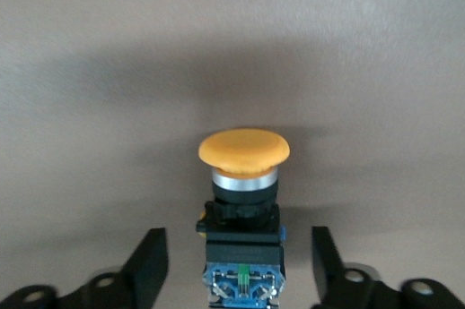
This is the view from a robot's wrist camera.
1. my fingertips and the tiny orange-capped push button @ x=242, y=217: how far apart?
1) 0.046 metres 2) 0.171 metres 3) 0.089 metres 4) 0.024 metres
4) 0.024 metres
